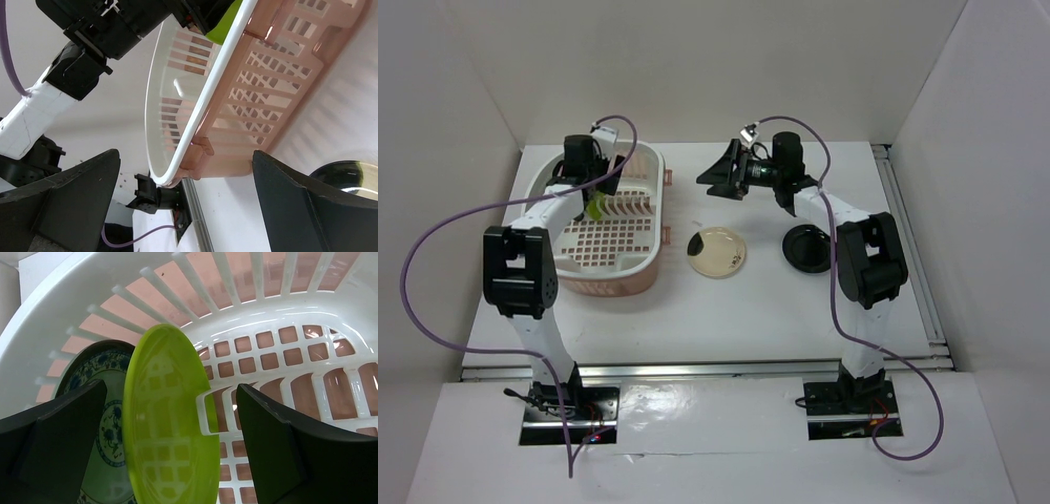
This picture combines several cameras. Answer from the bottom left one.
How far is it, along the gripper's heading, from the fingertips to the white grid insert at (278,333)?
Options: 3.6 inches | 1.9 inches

3.6 inches

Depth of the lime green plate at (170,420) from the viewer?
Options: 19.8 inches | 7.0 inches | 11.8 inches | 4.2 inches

7.0 inches

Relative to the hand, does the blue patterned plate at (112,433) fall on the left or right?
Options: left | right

left

